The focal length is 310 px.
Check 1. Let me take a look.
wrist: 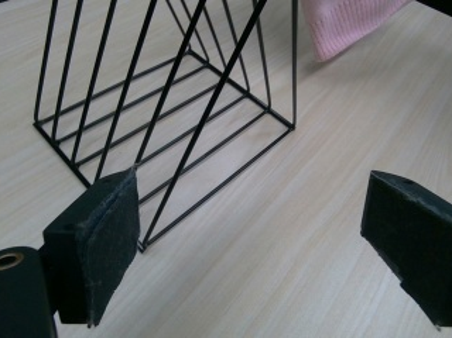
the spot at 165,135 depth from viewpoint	29 cm
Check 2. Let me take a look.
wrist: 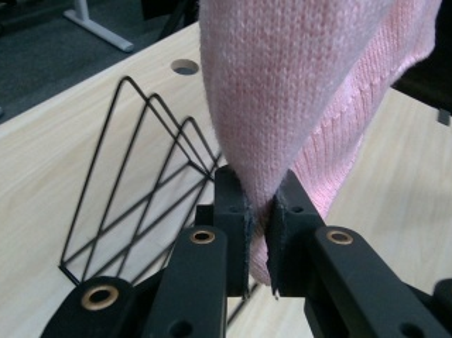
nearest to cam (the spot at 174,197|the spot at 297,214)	the spot at 297,214
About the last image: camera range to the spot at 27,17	170 cm
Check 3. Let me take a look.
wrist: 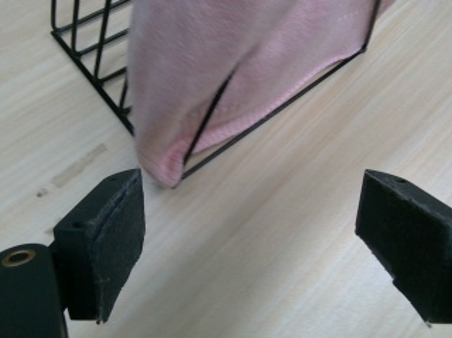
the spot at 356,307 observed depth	17 cm
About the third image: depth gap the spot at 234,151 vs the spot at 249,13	12 cm
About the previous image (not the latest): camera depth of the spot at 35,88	137 cm
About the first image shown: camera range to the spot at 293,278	23 cm
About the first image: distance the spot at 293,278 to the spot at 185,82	23 cm
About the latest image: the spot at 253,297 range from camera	17 cm
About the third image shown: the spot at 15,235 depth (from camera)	17 cm
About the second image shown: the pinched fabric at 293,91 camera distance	8 cm
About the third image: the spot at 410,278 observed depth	8 cm
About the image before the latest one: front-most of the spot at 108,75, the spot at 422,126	the spot at 108,75
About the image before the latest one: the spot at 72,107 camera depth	43 cm
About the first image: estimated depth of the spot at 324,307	22 cm
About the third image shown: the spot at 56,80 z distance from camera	22 cm
